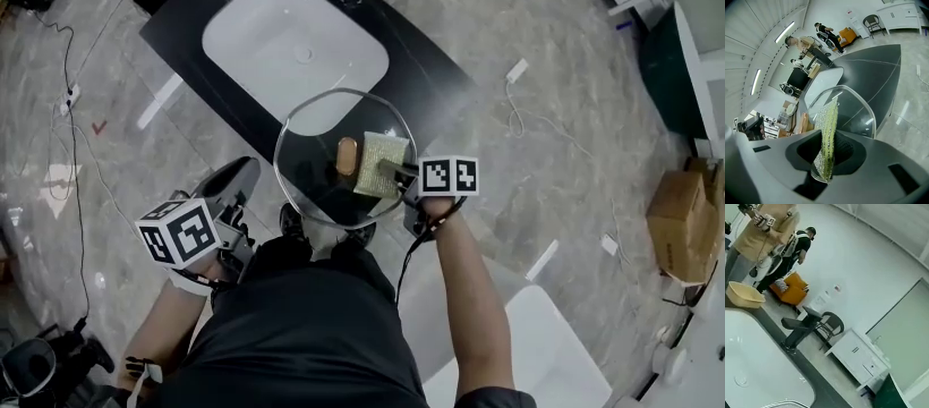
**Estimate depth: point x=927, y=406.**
approximately 2.50 metres

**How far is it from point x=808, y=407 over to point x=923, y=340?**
approximately 3.38 metres

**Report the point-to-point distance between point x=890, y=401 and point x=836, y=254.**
approximately 3.44 metres

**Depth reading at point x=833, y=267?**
approximately 3.60 metres

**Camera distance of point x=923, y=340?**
approximately 2.86 metres

